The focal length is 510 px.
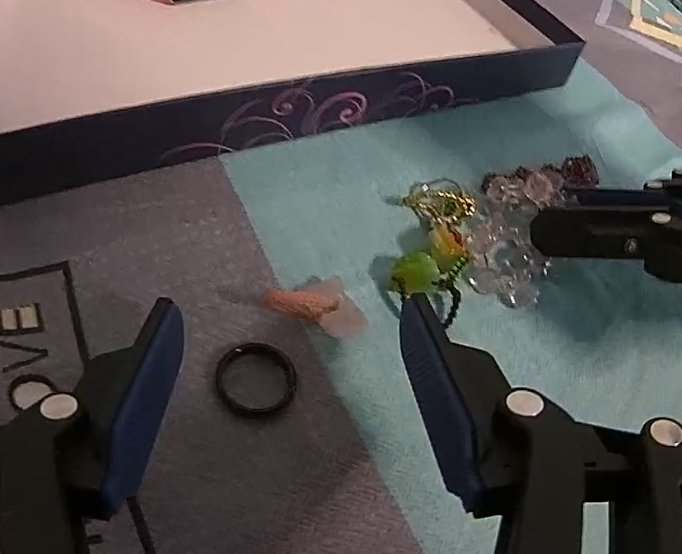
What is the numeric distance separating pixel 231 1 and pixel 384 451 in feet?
0.773

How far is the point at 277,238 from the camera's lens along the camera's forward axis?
0.551 feet

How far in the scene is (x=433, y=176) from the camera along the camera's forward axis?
19.8cm

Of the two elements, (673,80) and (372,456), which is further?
(673,80)

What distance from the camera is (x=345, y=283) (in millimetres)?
164

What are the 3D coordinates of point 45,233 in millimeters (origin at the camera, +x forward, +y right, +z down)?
(148, -98, -11)

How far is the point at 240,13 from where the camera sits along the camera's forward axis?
0.773ft

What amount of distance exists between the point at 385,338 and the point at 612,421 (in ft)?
0.283

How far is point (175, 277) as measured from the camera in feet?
0.498

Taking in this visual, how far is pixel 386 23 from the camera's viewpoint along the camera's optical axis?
0.257 m

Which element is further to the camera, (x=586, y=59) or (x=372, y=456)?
(x=586, y=59)

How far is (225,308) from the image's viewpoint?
15.0cm

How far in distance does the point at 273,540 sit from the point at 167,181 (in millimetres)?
124

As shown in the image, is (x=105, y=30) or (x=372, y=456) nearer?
(x=372, y=456)

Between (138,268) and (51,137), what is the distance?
0.051 m

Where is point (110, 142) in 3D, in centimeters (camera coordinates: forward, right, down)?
(15.0, -7.6, -4.3)

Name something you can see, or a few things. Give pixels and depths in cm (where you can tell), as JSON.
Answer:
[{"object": "pale charm", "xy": [314, 301], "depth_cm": 15.5}, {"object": "clear crystal bracelet", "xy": [507, 253]}, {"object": "black ring", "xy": [255, 379]}, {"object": "dark blue tray", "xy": [269, 130], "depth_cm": 18.1}]

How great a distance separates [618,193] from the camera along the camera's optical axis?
172 mm
